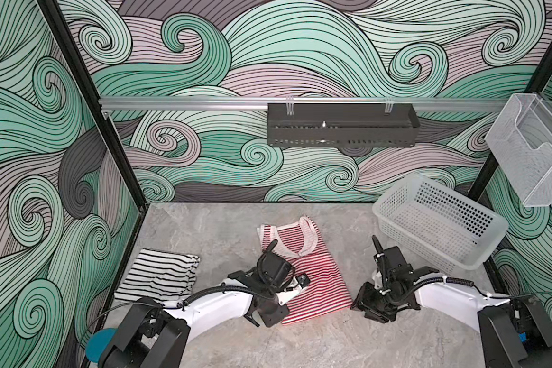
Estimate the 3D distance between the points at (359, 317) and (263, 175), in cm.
56.4
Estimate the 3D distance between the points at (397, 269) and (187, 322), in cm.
47.1
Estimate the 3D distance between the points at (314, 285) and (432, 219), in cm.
49.7
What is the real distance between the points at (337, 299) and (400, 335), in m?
0.188
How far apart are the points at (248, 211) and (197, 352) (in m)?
0.513
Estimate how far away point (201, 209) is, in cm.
122.6
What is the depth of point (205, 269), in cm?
106.5
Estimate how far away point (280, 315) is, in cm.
81.6
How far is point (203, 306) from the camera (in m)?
0.542
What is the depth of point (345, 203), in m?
1.236
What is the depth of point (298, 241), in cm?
112.1
